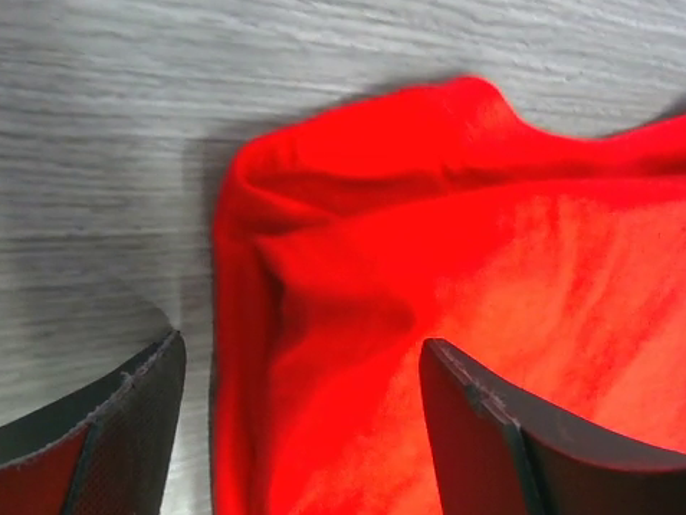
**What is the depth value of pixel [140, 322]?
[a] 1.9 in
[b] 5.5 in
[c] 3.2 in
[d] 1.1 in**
[b]

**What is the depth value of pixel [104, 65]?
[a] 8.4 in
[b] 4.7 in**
[b]

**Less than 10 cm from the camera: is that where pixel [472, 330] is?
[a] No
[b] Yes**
[a]

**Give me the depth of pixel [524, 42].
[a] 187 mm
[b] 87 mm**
[a]

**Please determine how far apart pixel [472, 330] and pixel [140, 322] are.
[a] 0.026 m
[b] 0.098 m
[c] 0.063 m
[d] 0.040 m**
[b]

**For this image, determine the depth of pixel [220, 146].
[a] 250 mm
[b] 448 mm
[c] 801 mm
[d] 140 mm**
[d]

